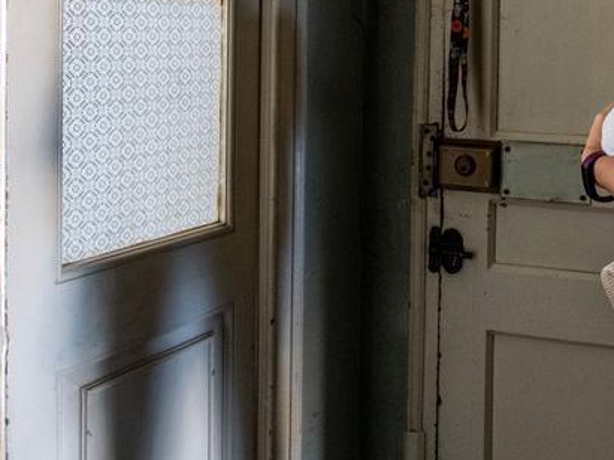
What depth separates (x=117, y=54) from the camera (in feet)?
5.62

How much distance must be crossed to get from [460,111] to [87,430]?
3.34 ft

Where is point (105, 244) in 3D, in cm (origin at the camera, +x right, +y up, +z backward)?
(-33, -2, -175)

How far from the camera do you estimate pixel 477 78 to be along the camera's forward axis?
218 cm

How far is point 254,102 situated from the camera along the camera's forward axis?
1981 mm

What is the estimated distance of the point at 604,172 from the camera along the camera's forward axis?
1.15 metres

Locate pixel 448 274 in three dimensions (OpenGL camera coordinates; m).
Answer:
(0.33, -0.10, -2.29)

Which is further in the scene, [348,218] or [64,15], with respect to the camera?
[348,218]

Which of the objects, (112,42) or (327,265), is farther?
(327,265)

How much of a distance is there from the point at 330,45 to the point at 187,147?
449 mm

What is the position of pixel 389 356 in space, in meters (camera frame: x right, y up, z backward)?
(0.20, -0.30, -2.42)

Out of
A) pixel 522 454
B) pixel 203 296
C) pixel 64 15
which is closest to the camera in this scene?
pixel 64 15

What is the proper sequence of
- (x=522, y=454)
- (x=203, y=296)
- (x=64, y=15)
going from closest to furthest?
1. (x=64, y=15)
2. (x=203, y=296)
3. (x=522, y=454)

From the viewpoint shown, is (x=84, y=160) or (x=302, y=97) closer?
(x=84, y=160)

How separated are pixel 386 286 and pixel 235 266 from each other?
20.1 inches

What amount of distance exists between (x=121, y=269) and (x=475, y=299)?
2.84 ft

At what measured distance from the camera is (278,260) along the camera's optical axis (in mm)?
2052

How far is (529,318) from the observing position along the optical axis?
2217mm

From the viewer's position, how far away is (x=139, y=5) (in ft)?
5.73

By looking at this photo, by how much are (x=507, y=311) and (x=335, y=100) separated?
0.60 metres

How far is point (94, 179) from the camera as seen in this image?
1.71 m

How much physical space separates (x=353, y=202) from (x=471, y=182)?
287 mm

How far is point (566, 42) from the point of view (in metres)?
2.07
